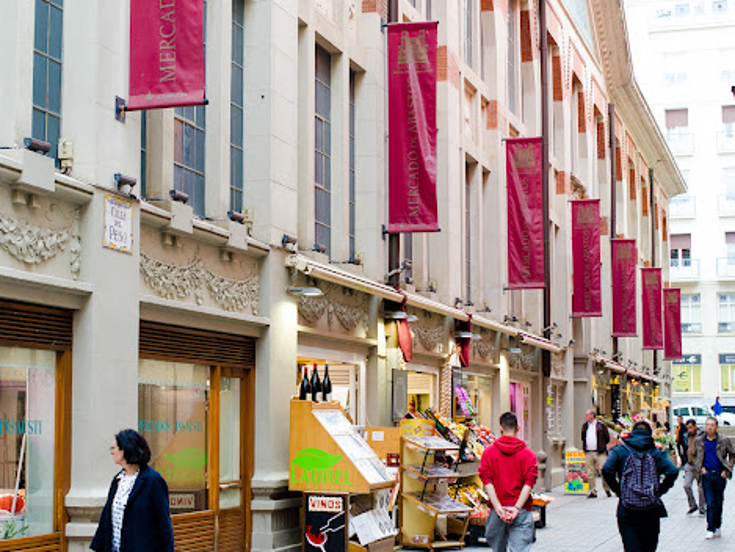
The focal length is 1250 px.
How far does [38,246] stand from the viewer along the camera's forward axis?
10.5m

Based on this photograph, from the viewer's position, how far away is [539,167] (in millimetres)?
25609

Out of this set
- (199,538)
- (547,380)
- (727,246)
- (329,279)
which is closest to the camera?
(199,538)

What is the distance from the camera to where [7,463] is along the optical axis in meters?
10.5

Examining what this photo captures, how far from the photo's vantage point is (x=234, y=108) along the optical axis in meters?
15.1

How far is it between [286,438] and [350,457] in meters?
1.13

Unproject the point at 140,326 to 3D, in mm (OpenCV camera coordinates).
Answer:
(-2295, 515, 12594)

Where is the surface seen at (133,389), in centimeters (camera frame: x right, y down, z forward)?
(-222, 108, 1188)

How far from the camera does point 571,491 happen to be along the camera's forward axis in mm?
29688

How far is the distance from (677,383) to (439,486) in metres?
65.1

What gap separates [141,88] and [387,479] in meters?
6.01

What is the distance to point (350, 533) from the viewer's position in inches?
578

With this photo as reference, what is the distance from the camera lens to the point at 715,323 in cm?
7973

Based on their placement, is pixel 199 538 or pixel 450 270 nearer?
pixel 199 538

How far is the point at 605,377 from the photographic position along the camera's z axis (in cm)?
4180

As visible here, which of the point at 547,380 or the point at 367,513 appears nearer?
the point at 367,513

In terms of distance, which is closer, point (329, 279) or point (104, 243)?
point (104, 243)

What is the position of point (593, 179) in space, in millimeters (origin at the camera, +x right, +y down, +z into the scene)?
(7343, -3139, 41222)

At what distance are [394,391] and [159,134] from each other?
24.6ft

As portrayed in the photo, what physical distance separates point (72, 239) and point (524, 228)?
16.3 m

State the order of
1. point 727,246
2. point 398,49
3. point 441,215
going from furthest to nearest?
point 727,246
point 441,215
point 398,49

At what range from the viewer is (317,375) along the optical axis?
16.0 meters

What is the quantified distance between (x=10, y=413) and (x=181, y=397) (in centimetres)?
327
